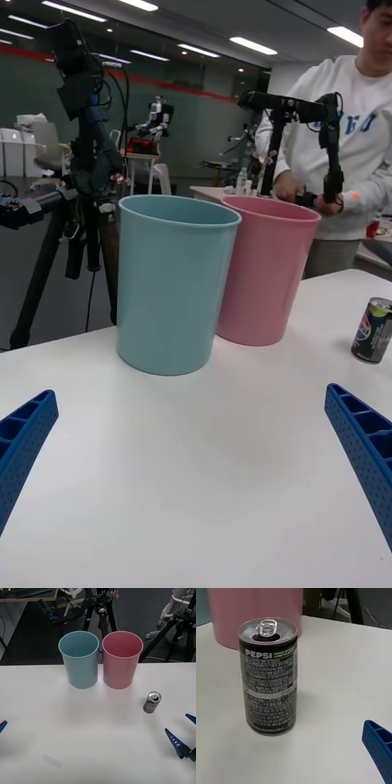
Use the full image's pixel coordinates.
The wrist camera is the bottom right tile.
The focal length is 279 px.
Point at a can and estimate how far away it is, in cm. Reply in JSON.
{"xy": [269, 678], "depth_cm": 23.7}
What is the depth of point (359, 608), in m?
0.953
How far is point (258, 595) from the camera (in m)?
0.375
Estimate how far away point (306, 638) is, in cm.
44.9
